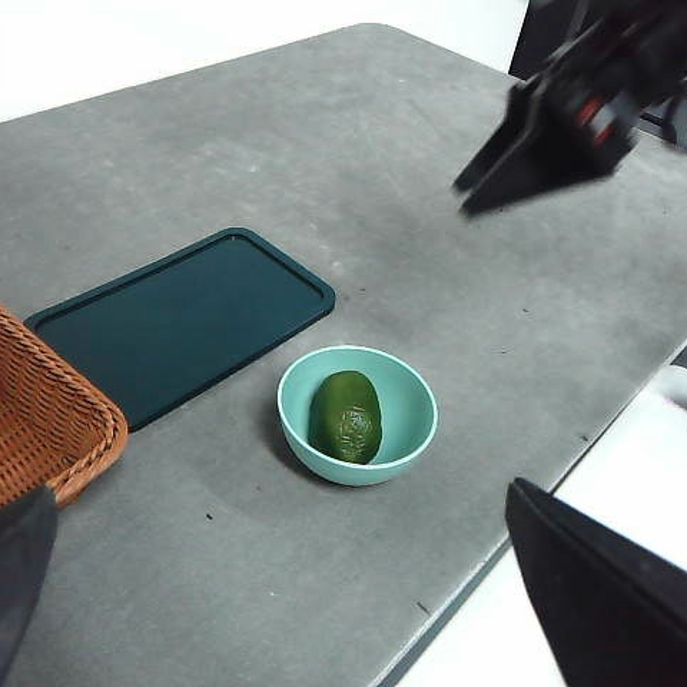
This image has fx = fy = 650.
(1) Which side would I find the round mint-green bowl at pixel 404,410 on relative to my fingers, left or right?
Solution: right
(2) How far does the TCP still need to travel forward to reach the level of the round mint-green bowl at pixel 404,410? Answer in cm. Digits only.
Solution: 36.0
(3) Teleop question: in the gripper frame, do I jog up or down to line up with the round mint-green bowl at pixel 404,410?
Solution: down
